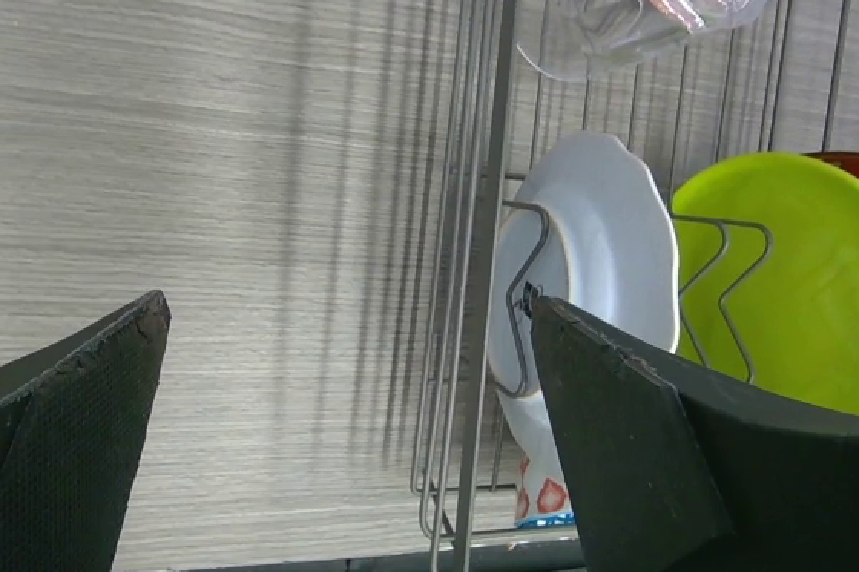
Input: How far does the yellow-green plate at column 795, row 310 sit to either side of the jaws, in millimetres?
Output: 198 millimetres to the right
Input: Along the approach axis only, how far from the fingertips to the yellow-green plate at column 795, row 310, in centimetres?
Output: 6.4 centimetres
